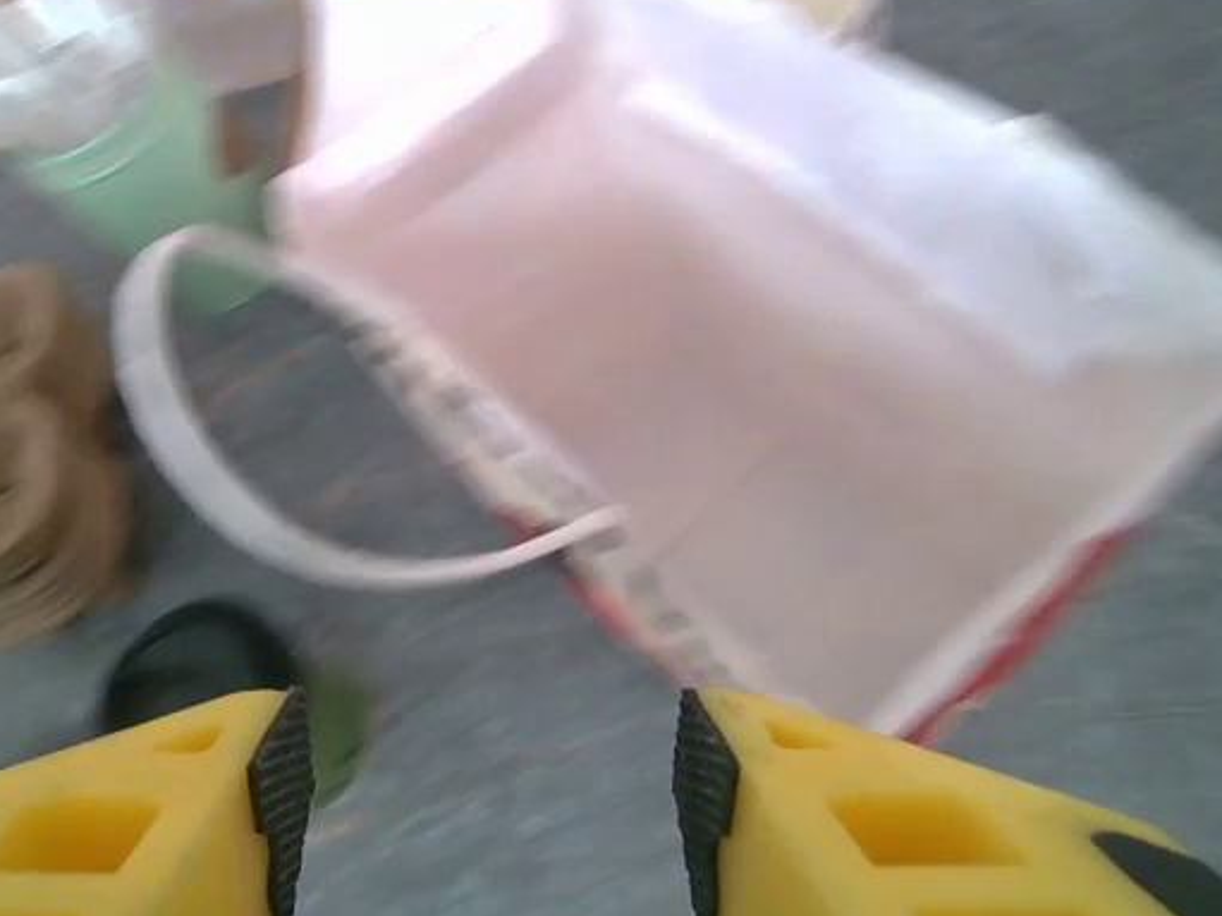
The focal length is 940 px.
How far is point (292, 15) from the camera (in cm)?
68.6
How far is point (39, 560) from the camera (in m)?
0.454
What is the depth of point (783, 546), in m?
0.435
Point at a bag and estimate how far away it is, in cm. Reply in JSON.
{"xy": [842, 493], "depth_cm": 43.7}
